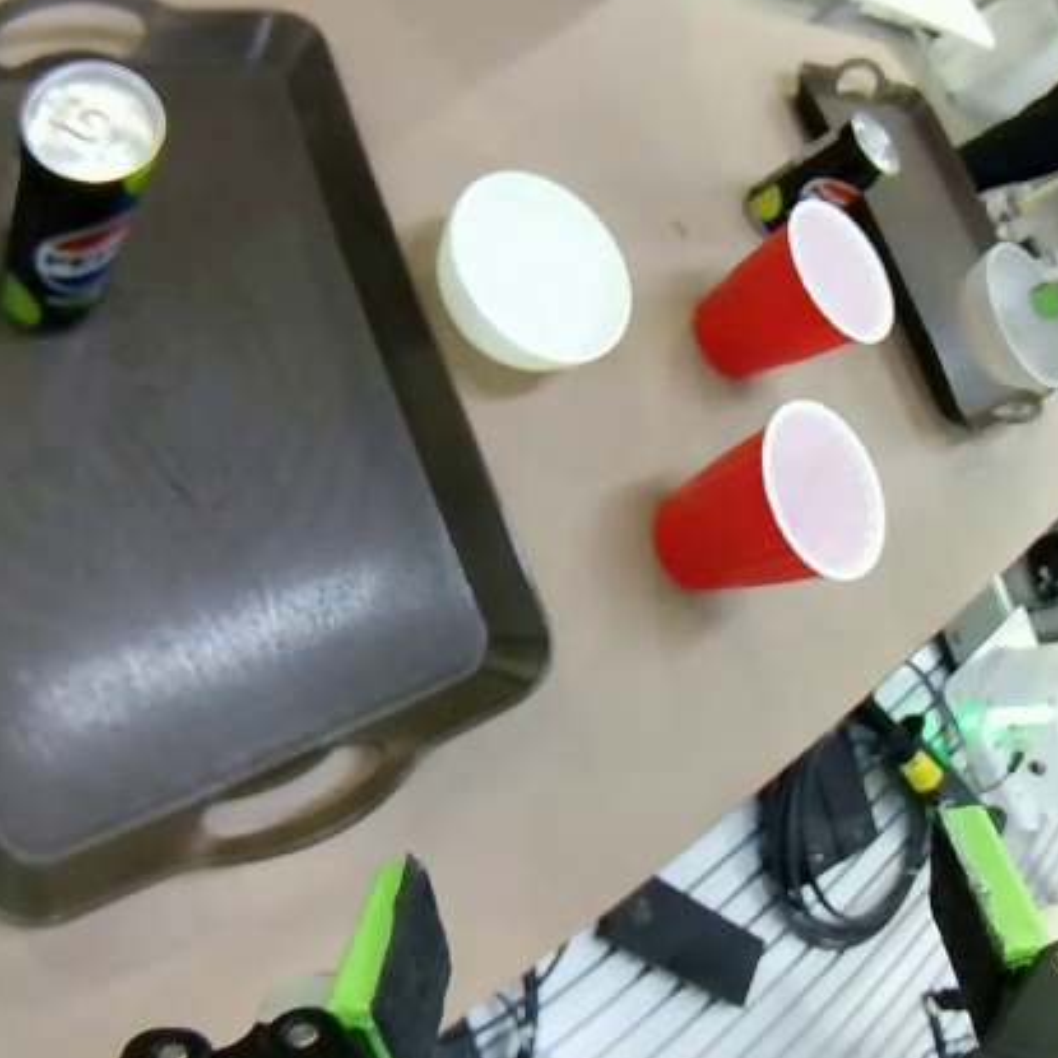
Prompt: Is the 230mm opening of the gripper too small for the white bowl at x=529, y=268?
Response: no

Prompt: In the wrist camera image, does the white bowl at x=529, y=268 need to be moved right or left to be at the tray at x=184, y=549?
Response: left

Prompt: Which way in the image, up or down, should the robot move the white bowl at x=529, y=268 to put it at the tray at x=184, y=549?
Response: down

